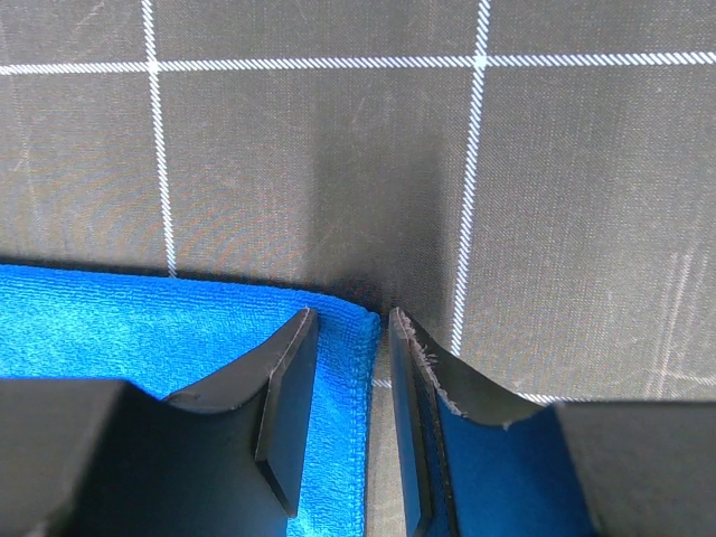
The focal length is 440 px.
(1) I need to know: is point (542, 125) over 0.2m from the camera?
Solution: No.
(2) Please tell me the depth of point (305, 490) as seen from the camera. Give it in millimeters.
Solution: 168mm.
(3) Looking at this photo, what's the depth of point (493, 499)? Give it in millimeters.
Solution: 49mm.
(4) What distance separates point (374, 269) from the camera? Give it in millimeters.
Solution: 149mm.
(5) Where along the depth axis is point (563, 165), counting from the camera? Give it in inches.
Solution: 5.1in.
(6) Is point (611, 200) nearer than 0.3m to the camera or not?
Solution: Yes.
